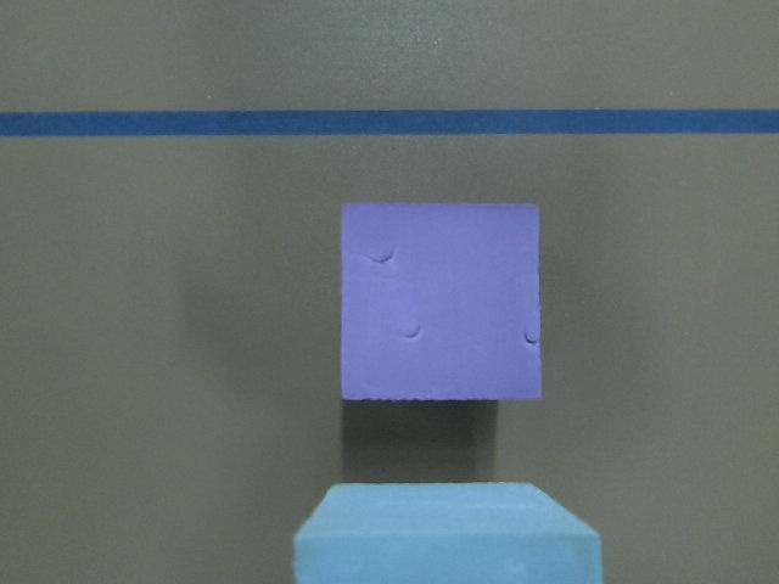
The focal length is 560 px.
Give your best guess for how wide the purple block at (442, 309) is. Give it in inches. 2.3 inches
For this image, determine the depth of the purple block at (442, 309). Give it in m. 0.171 metres
